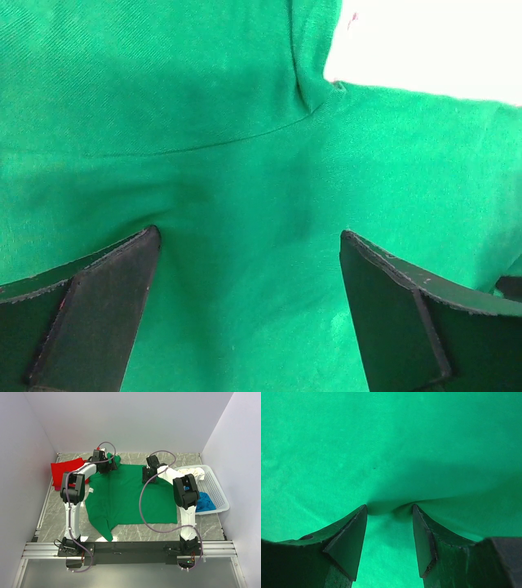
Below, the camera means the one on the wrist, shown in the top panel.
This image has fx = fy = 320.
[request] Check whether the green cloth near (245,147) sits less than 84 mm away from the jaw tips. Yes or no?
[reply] Yes
